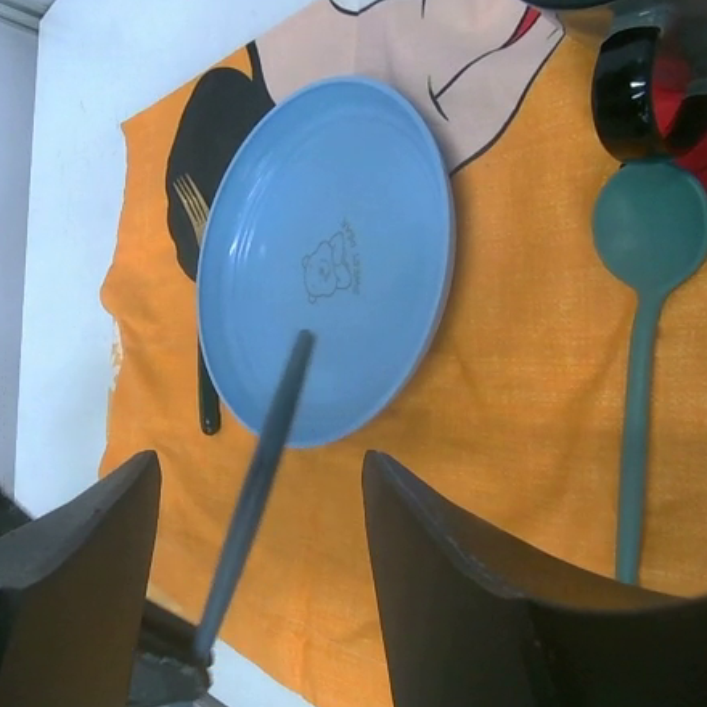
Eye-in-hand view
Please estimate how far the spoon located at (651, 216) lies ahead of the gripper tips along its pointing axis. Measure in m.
Counting only the direction the gripper points, the spoon located at (651, 216) is ahead of the jaw tips by 0.101 m.
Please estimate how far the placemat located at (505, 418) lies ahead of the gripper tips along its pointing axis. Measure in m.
Counting only the direction the gripper points, the placemat located at (505, 418) is ahead of the jaw tips by 0.080 m.
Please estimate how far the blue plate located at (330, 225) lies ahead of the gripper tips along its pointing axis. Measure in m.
Counting only the direction the gripper points, the blue plate located at (330, 225) is ahead of the jaw tips by 0.221 m.
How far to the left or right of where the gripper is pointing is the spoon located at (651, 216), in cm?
For the fingers to line up with the spoon located at (651, 216), the hand should shift 13.6 cm to the right.
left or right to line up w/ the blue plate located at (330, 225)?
To grasp the blue plate located at (330, 225), the jaws have to slide right.
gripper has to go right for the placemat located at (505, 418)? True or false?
true
